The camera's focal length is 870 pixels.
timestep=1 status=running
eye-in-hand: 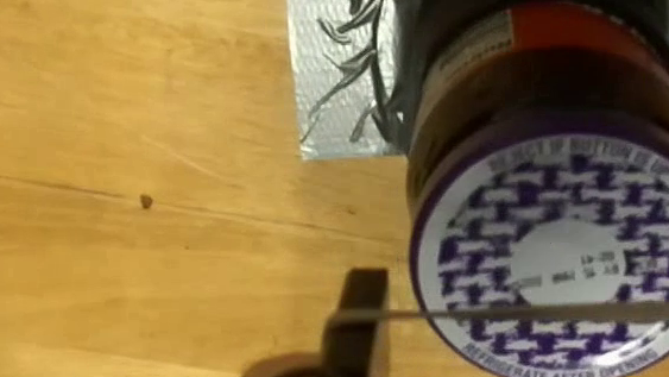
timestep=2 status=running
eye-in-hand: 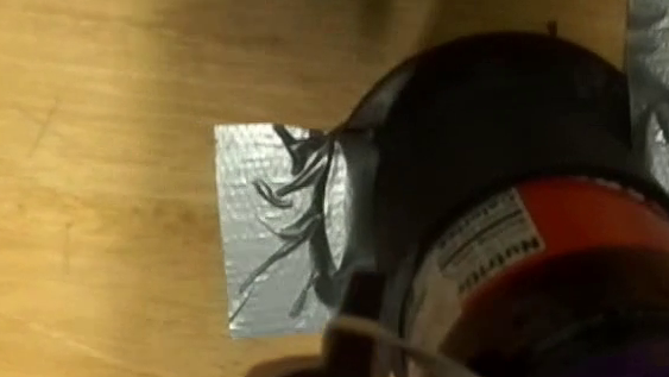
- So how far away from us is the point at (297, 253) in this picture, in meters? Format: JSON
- {"result_m": 0.265}
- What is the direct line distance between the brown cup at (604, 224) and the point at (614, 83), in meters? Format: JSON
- {"result_m": 0.082}
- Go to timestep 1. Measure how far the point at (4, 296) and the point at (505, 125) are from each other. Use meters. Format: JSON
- {"result_m": 0.270}
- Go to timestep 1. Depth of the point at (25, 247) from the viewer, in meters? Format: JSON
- {"result_m": 0.363}
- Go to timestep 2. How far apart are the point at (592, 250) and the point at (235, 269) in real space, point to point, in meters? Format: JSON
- {"result_m": 0.133}
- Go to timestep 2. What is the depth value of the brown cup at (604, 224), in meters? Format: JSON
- {"result_m": 0.169}
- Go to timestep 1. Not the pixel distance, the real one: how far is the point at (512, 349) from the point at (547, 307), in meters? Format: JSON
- {"result_m": 0.019}
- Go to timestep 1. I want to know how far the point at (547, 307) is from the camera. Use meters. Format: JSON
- {"result_m": 0.175}
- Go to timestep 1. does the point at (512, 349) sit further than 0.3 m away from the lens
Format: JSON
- {"result": false}
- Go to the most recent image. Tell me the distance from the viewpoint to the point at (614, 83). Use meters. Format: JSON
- {"result_m": 0.238}
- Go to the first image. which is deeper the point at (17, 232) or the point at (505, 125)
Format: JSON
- {"result": "point at (17, 232)"}
